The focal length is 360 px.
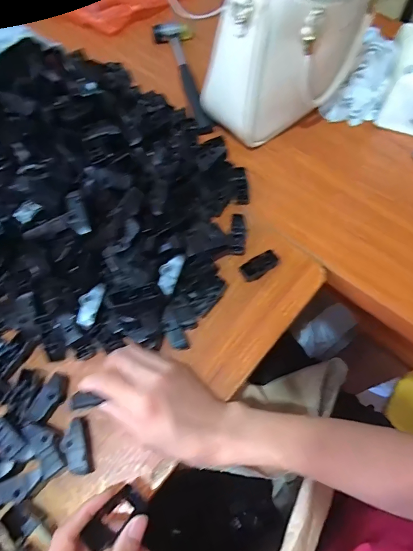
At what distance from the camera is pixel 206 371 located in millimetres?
349

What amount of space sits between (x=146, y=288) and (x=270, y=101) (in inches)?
10.73

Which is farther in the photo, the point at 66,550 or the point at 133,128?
the point at 133,128

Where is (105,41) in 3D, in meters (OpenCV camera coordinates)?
(-0.159, -0.367, 0.564)

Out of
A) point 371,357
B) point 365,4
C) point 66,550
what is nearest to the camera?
point 66,550

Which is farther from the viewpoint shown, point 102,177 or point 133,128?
point 133,128

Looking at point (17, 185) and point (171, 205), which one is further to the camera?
point (171, 205)

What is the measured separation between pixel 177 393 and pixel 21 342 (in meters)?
0.167

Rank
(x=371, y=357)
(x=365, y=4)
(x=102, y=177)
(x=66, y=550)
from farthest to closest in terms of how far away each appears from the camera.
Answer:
(x=371, y=357) → (x=365, y=4) → (x=102, y=177) → (x=66, y=550)

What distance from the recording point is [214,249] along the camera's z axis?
0.382 metres

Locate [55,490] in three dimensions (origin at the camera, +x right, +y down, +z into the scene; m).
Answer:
(-0.129, 0.184, 0.307)

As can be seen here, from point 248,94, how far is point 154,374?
0.326 m

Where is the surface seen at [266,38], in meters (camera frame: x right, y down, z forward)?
(0.063, -0.246, 0.372)

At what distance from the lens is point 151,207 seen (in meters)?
0.376

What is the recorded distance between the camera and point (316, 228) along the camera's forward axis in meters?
0.431

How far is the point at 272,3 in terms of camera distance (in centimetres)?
34.9

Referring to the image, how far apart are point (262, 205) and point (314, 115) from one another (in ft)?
0.589

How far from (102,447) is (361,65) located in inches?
22.14

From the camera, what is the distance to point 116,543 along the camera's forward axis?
25.3 cm

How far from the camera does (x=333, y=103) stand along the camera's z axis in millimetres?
500

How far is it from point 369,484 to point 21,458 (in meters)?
0.292

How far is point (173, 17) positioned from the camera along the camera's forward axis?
2.002 feet

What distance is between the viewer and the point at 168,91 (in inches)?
20.41
